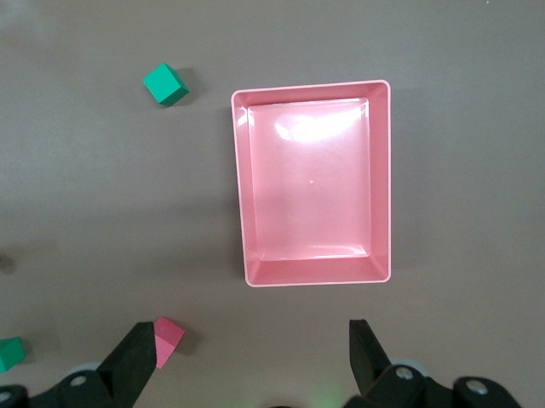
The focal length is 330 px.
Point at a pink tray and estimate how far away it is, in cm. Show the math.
Pixel: (381, 184)
Edges: (310, 85), (317, 284)
Size in pixels = √((317 - 310)² + (284 - 85)²) = 199 px
True size ≈ 32.5 cm
Distance = focal length · true size / size in pixels = 330 · 32.5 / 199 = 53.9 cm
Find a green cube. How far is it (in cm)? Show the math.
Pixel: (164, 85)
Edges: (152, 95), (178, 75)
Size in pixels = √((178 - 152)² + (95 - 75)²) = 33 px
True size ≈ 5.7 cm
Distance = focal length · true size / size in pixels = 330 · 5.7 / 33 = 57.0 cm
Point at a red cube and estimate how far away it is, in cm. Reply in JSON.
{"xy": [164, 338], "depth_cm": 63.9}
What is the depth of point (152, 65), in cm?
59.9
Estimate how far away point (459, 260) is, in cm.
62.6
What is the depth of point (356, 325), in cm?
14.6
